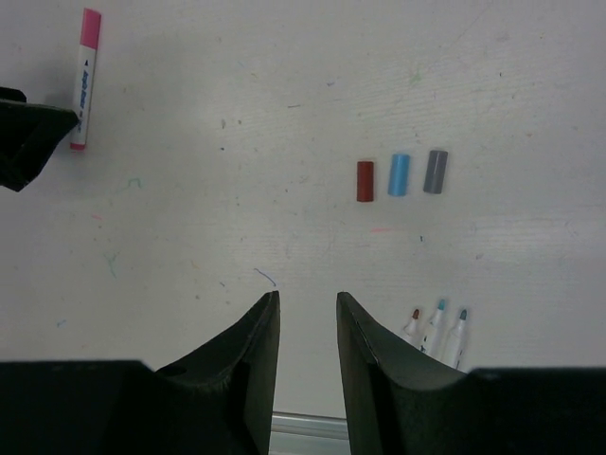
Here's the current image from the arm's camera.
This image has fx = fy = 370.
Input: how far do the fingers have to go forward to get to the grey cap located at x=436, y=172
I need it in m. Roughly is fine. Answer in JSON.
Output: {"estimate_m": 0.12}
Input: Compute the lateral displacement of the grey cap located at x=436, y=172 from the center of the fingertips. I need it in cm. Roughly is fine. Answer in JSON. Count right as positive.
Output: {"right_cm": 9}
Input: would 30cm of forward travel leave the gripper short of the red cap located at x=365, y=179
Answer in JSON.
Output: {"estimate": false}
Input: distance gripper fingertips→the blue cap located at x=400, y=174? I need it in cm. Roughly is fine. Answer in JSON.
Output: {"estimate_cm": 15}
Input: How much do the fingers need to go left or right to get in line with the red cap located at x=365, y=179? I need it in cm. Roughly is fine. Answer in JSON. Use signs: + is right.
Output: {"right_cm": 4}
